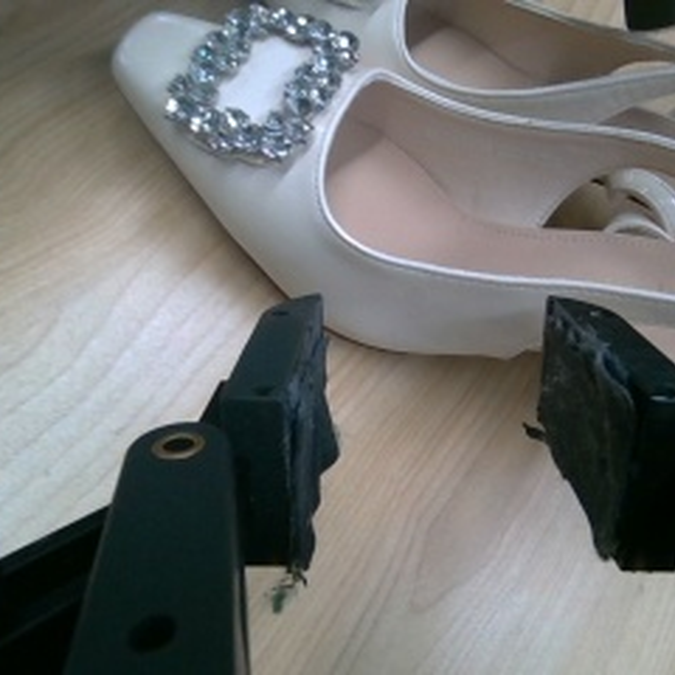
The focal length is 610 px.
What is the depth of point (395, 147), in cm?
21.1
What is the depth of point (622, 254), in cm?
19.1
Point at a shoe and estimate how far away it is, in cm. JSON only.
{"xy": [392, 220], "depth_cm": 20.5}
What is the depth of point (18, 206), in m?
0.174
